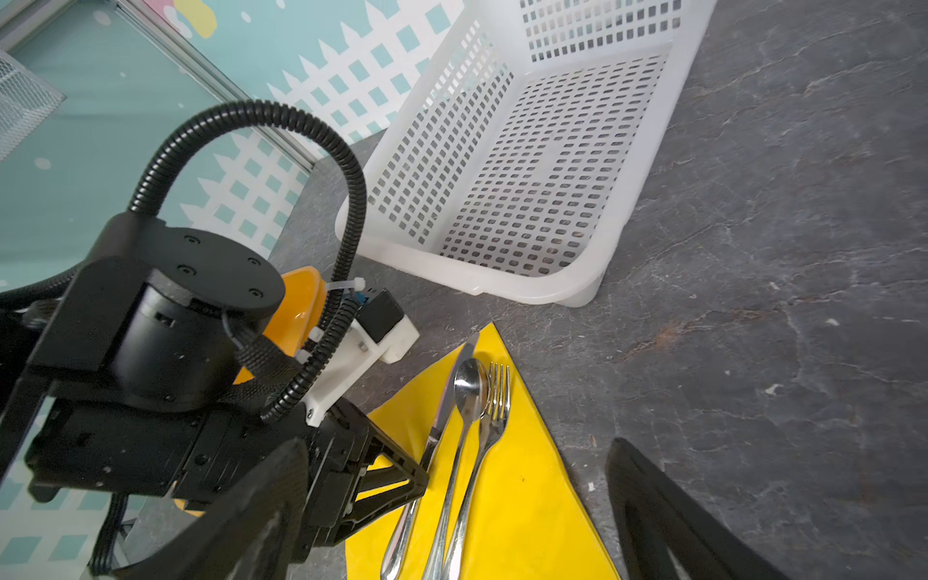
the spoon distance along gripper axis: 139 mm.
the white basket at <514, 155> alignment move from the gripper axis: Right 72 mm, up 36 mm.
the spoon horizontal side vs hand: Right.
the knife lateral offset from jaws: Left 43 mm.
